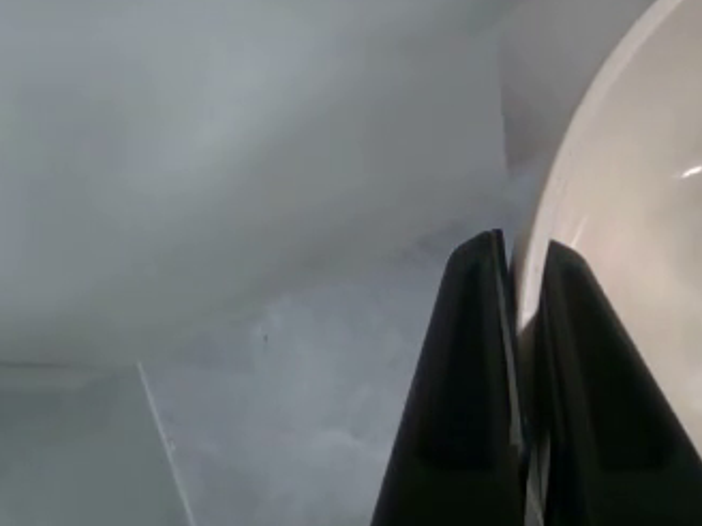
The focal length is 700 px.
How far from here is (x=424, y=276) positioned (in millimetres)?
770

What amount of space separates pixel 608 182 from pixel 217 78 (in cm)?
19.1

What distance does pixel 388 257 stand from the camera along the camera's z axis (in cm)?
77.9

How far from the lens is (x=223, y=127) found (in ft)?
1.115

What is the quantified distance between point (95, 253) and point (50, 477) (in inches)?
10.82

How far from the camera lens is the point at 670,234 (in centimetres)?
17.1

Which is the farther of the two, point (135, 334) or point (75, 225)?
point (135, 334)

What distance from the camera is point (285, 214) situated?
19.03 inches

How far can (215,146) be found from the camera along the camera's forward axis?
0.355 meters

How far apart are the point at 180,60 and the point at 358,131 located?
13.6cm

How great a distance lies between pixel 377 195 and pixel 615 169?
1.197 feet

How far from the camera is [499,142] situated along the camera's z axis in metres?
0.504

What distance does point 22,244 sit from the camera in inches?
14.96

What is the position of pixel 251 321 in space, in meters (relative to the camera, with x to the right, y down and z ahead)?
(-0.106, 0.065, 0.795)

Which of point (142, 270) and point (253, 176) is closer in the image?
point (253, 176)

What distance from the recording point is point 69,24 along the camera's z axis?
0.242 m

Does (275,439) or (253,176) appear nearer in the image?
(253,176)

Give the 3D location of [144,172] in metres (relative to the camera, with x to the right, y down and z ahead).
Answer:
(-0.096, -0.043, 0.353)

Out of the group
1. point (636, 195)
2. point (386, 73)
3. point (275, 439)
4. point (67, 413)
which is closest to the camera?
point (636, 195)

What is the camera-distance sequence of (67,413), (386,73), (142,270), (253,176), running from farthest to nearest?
(67,413)
(142,270)
(253,176)
(386,73)

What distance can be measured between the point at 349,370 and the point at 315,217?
0.303 meters

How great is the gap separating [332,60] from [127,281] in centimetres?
24.0

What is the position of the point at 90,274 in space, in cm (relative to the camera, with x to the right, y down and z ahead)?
(-15.5, 0.8, 45.4)
